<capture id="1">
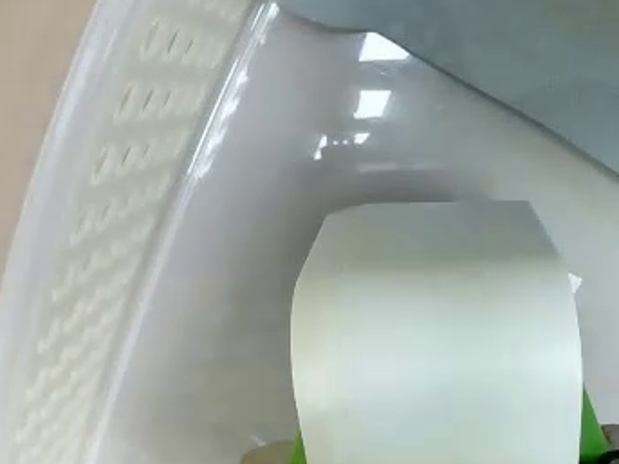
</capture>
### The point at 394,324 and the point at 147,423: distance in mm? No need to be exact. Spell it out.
One hundred twenty-four millimetres.

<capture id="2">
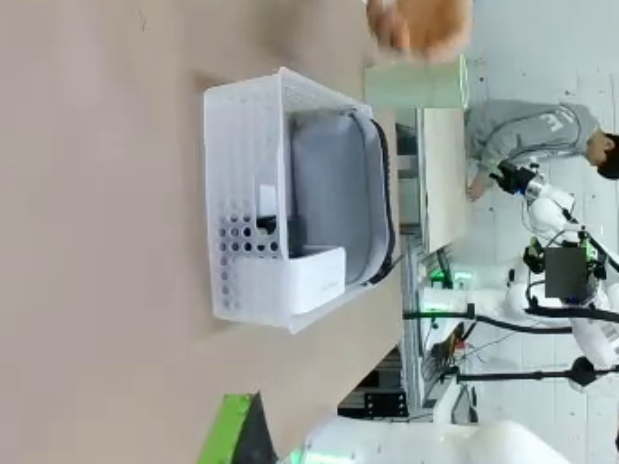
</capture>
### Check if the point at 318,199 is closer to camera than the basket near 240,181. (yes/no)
No.

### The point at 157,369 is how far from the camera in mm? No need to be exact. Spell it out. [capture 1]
One hundred eighty-nine millimetres.

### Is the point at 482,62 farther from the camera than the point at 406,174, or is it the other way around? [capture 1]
The point at 406,174.

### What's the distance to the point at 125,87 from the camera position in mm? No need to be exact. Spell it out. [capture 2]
Four hundred forty-four millimetres.

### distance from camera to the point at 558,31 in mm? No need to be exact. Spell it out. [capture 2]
Three thousand eight hundred six millimetres.

